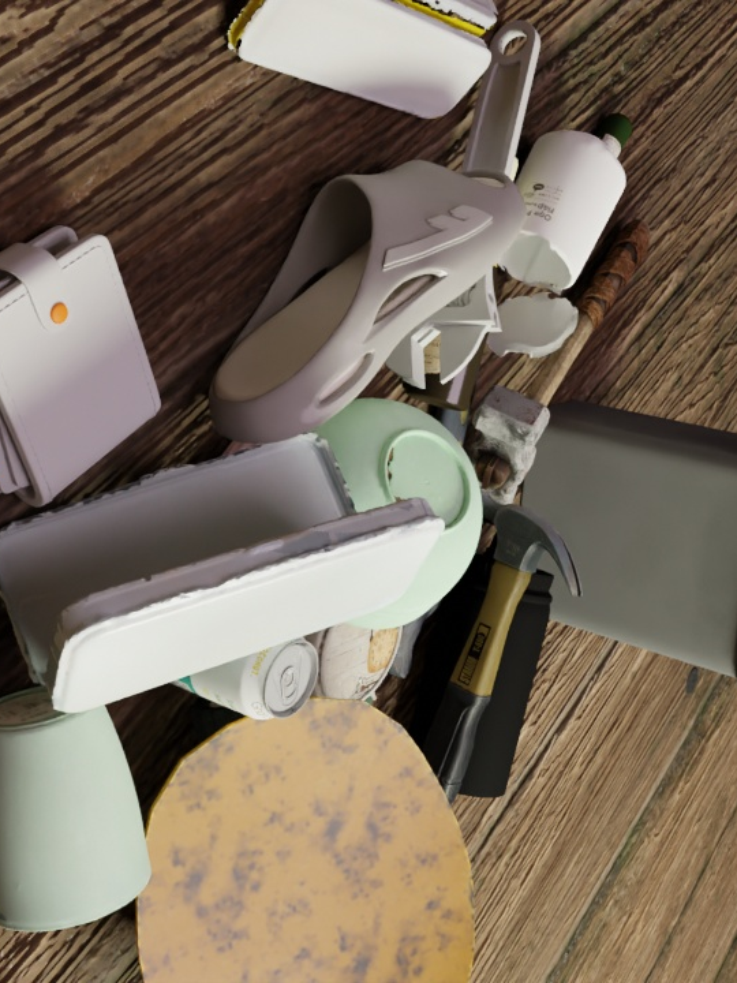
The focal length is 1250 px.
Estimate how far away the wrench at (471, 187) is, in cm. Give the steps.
Edge pixels: (522, 20), (397, 271)
Actual size parallel to the image plane ≈ 19.1 cm
Apparent size = √((522 − 397)² + (271 − 20)²) = 280 px
Distance = focal length × actual size / apparent size = 1250 × 19.1 / 280 = 85.3 cm
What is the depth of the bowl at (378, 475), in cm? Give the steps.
Edge pixels: (363, 398), (401, 627)
Actual size parallel to the image plane ≈ 14.5 cm
Apparent size = √((401 − 363)² + (627 − 398)²) = 232 px
Distance = focal length × actual size / apparent size = 1250 × 14.5 / 232 = 78.1 cm
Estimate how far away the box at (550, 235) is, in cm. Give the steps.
Edge pixels: (614, 113), (527, 355)
Actual size parallel to the image plane ≈ 19.2 cm
Apparent size = √((614 − 527)² + (355 − 113)²) = 257 px
Distance = focal length × actual size / apparent size = 1250 × 19.2 / 257 = 93.4 cm
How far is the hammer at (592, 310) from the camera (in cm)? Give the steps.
Edge pixels: (637, 219), (484, 493)
Actual size parallel to the image plane ≈ 25.7 cm
Apparent size = √((637 − 484)² + (493 − 219)²) = 314 px
Distance = focal length × actual size / apparent size = 1250 × 25.7 / 314 = 102.3 cm
